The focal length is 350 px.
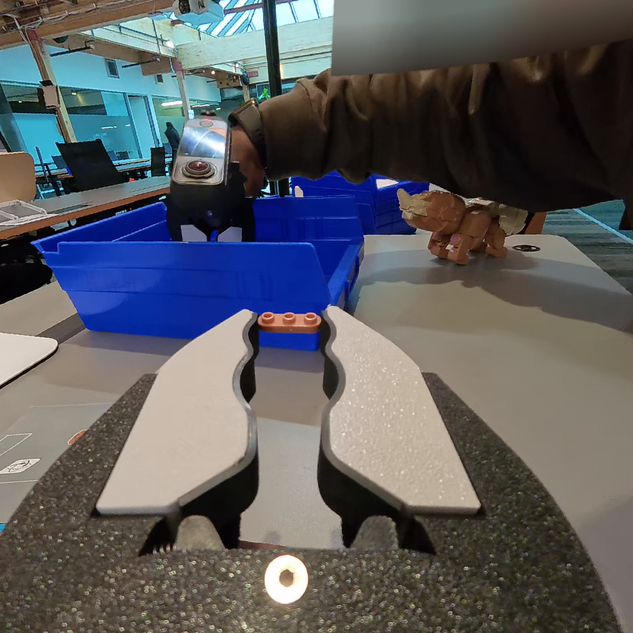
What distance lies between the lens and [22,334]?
374 mm

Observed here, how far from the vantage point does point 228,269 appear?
0.291 m

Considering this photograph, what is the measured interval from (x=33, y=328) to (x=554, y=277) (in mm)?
620

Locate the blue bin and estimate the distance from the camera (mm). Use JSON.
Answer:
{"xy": [188, 282], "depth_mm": 308}

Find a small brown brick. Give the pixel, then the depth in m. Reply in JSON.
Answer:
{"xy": [289, 323], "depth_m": 0.130}

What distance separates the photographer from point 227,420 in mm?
77

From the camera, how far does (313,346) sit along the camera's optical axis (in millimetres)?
319

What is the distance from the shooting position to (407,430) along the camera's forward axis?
0.078m

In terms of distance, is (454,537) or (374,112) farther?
(374,112)

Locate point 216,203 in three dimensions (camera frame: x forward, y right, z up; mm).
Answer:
(289, -83, 91)

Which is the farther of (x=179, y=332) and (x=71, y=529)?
(x=179, y=332)

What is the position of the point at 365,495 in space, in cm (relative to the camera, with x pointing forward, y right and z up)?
(6.6, 0.9, -3.4)

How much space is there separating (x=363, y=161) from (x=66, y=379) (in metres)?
0.376

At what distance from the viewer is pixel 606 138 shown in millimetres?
329

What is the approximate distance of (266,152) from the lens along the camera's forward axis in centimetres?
39.7

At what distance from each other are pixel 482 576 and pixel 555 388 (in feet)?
0.849

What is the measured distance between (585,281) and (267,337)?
378mm

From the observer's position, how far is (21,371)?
30.6 centimetres

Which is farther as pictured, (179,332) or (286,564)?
(179,332)

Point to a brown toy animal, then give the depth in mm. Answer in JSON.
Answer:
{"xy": [461, 223], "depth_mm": 481}
